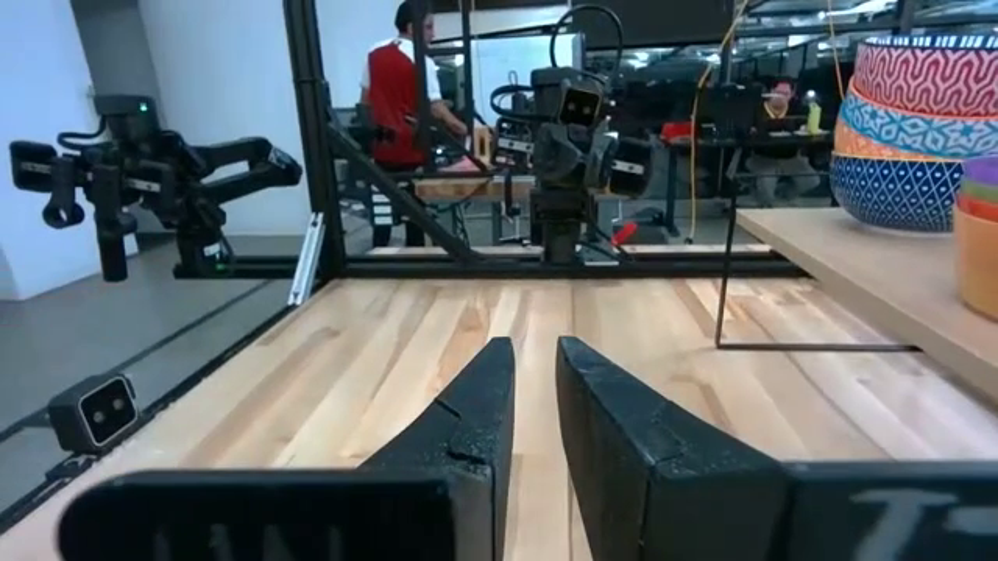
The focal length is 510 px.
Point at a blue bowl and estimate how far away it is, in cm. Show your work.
Position in the image: (895, 194)
Endpoints: (892, 228), (896, 161)
Apparent span = sqrt((896 - 892)**2 + (228 - 161)**2) = 67 px
True span ~ 4.8 cm
Depth = focal length * true span / apparent span = 510 * 4.8 / 67 = 36.5 cm
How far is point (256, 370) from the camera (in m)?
0.522
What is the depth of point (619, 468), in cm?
7.2
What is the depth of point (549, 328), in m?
0.594
